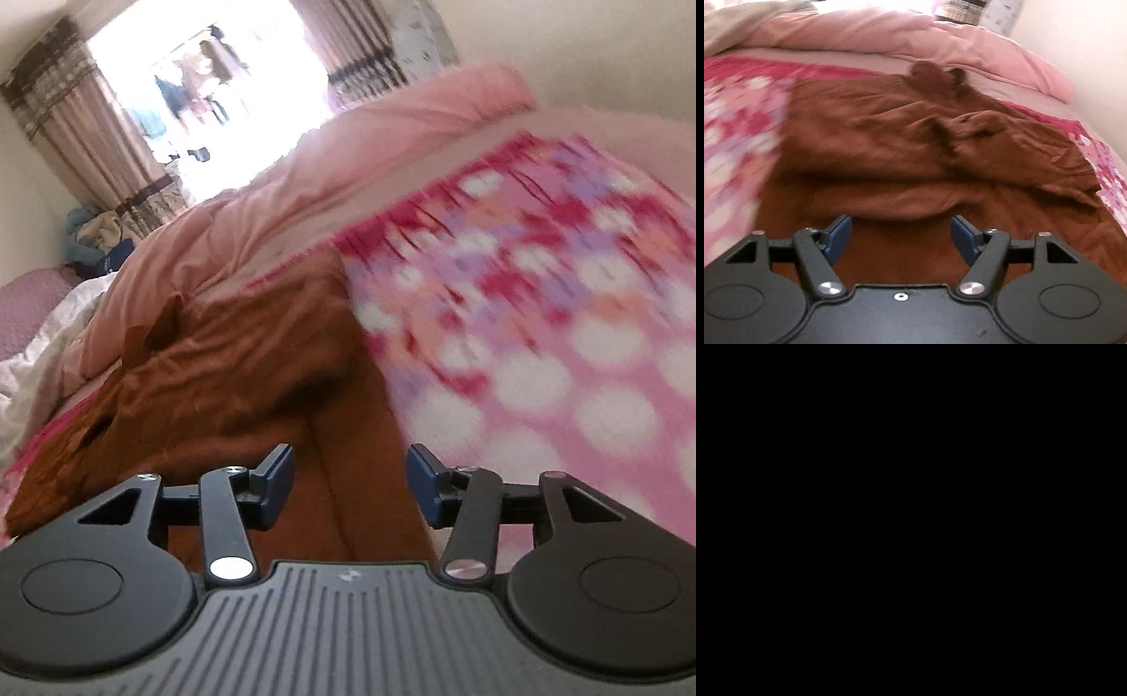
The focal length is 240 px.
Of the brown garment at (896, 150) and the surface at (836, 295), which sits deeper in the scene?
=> The brown garment at (896, 150).
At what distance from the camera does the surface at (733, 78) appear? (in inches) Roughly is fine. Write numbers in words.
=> Fourteen inches.
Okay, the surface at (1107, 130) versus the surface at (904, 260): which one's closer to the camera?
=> The surface at (904, 260).
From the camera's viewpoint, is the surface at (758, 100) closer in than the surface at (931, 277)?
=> No.
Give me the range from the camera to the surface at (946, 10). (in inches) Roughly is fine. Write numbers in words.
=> Eighty-five inches.
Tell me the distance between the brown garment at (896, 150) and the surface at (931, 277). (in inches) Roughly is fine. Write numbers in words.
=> Six inches.
